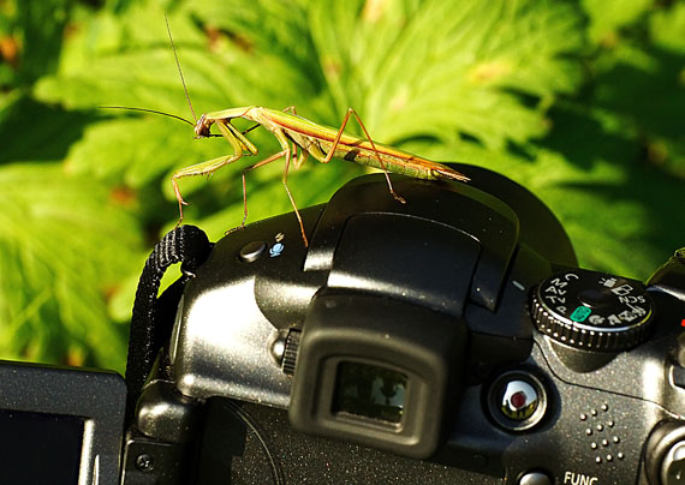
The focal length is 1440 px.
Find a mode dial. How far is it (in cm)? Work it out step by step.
Position in the image: (593, 310)
Edges: (531, 301), (649, 317)
Size in pixels = √((649 - 531)² + (317 - 301)²) = 119 px
Physical size ≈ 2.1 cm
Distance from the camera = focal length × physical size / size in pixels = 1440 × 2.1 / 119 = 25.4 cm
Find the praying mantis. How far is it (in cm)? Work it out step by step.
Position in the image: (298, 149)
Edges: (161, 113), (466, 178)
Size in pixels = √((466 - 161)² + (178 - 113)²) = 312 px
Physical size ≈ 6.9 cm
Distance from the camera = focal length × physical size / size in pixels = 1440 × 6.9 / 312 = 31.8 cm
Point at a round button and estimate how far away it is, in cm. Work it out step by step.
Position in the image: (517, 400)
Edges: (513, 371), (520, 430)
Size in pixels = √((520 - 513)² + (430 - 371)²) = 59 px
Physical size ≈ 1.0 cm
Distance from the camera = focal length × physical size / size in pixels = 1440 × 1.0 / 59 = 24.4 cm
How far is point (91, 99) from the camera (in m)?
0.406
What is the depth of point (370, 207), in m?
0.267
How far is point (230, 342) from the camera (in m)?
0.262
